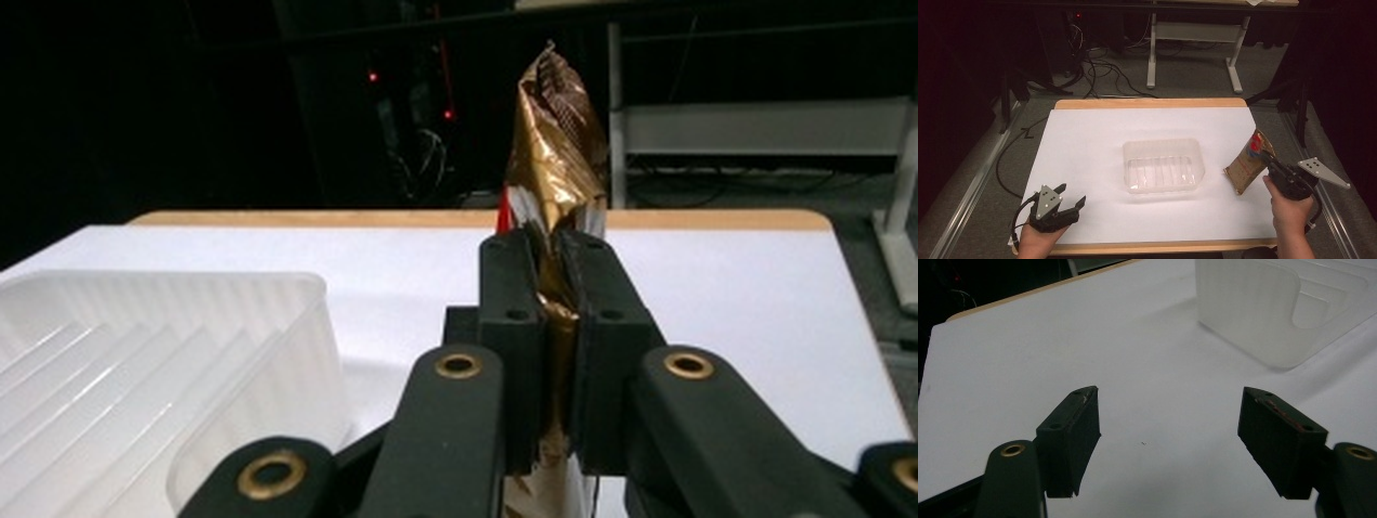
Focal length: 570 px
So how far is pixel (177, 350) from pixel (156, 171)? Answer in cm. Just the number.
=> 137.0
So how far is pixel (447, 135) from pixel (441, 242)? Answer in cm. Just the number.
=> 162.1
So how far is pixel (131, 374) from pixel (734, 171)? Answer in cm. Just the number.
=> 202.8
